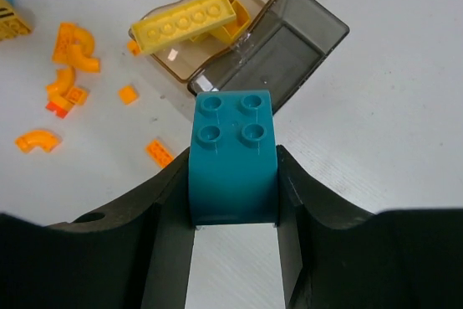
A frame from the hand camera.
Query: how much do we shift the wrist sideways to center the fingers on the adjoining grey bin located at (296, 34)
[a] right by 6.4 cm
[b] left by 6.4 cm
Result: a
Query: How deep is the adjoining grey bin located at (296, 34) relative to the fingertips, in the gripper's pointing direction?
[a] 24.7 cm
[b] 12.4 cm
Result: a
Query: How big is the gap between the gripper tips and the hollow teal brick located at (233, 154)?
[a] 4.9 cm
[b] 2.9 cm
Result: b
